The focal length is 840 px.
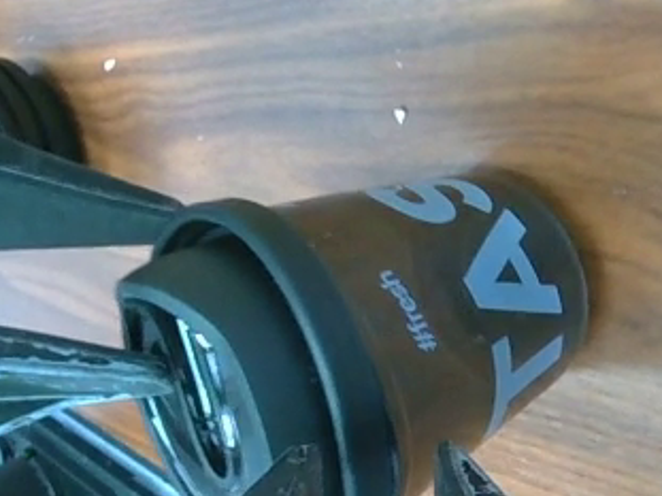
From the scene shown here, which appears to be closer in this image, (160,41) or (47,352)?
(47,352)

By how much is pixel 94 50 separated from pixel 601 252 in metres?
0.258

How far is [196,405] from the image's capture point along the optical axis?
0.600 feet

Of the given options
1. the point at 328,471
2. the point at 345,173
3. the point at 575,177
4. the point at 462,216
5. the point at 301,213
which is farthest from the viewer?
the point at 345,173

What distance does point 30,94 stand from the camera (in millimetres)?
408

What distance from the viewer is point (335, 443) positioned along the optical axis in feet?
0.508

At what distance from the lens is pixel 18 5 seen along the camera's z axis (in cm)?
43.0

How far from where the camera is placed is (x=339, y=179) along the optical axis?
28.8cm

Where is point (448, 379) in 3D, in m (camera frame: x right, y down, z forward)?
(0.024, 0.027, 0.170)

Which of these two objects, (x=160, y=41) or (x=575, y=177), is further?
(x=160, y=41)

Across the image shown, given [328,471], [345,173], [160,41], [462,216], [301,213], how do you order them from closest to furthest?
[328,471] → [301,213] → [462,216] → [345,173] → [160,41]

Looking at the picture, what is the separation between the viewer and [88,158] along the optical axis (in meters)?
0.424

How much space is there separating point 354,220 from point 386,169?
0.093m

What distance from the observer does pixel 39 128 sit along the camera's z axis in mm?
403

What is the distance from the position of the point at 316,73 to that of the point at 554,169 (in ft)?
0.307

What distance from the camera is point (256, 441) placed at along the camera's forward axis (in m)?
0.158

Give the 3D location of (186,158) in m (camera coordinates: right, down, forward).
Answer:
(-0.059, -0.036, 0.357)

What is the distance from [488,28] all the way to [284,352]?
0.115m

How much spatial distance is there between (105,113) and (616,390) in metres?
0.268

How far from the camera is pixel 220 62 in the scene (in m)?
0.319

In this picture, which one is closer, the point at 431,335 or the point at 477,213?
the point at 431,335

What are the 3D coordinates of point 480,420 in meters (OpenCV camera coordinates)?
(0.033, 0.038, 0.180)

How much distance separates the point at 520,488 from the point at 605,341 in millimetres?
69
